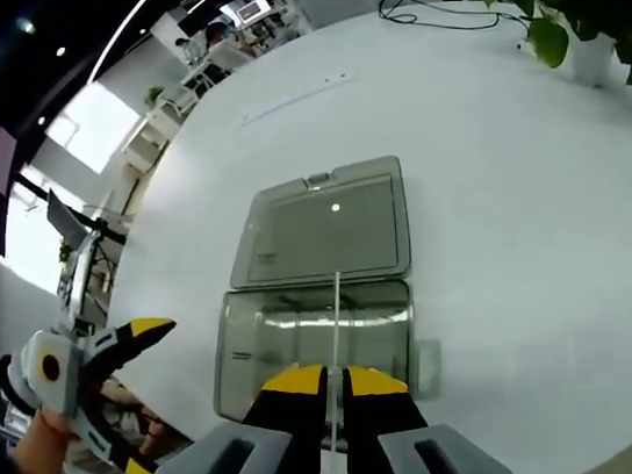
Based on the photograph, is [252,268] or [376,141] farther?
[376,141]

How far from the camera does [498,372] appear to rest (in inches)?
4.63

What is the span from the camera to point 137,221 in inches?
24.08

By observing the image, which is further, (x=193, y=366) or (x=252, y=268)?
(x=193, y=366)

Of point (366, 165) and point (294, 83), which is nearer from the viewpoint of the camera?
point (366, 165)

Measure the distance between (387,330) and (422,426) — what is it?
0.393 feet

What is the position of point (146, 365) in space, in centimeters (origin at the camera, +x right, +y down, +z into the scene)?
(-30.2, 21.2, 31.1)

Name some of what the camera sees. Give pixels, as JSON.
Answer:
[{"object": "divider", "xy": [336, 311]}]

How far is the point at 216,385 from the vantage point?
0.564 feet

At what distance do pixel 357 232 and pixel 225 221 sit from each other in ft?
0.710

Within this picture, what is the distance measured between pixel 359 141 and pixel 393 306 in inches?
7.88

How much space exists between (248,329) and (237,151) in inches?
13.12

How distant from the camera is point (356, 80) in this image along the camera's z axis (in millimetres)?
361

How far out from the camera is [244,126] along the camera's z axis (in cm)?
47.3

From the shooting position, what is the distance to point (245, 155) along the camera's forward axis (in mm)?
402

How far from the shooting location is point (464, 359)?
0.136 meters

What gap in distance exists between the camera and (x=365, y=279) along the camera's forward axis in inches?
6.28

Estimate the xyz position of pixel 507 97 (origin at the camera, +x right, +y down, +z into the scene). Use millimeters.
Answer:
(240, -192, 209)
